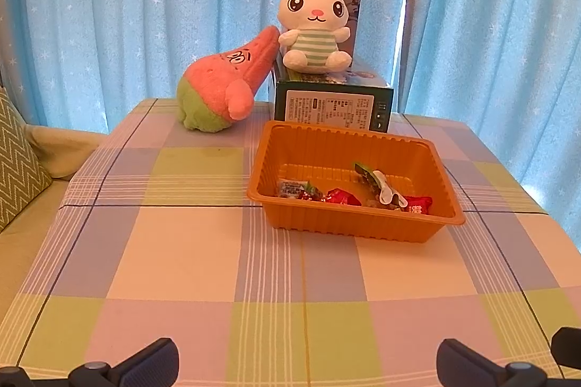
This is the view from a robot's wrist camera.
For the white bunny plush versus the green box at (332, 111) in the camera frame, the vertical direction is up.
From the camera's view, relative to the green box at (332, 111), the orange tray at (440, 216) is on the right.
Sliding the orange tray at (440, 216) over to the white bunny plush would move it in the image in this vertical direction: up.
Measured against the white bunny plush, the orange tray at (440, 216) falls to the right in the image.
